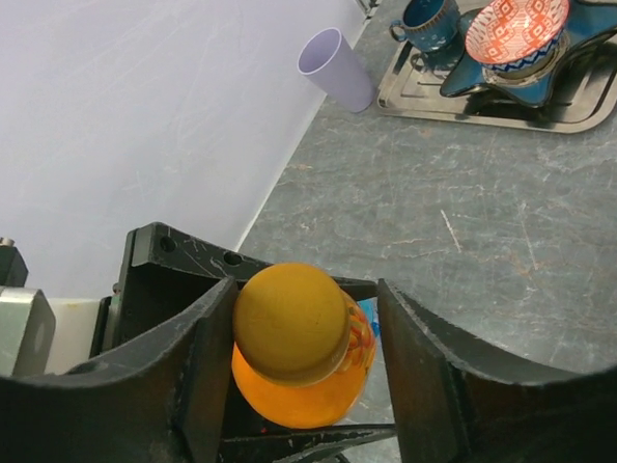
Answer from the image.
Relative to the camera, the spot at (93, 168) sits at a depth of sixty-five centimetres.
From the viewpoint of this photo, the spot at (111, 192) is sixty-eight centimetres away.
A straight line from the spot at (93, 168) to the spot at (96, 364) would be sixty-six centimetres long.
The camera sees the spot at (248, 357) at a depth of thirteen centimetres.
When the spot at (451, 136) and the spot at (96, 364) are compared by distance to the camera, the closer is the spot at (96, 364).
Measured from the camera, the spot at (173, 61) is sixty-seven centimetres away.
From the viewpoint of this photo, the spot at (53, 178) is sixty-two centimetres away.
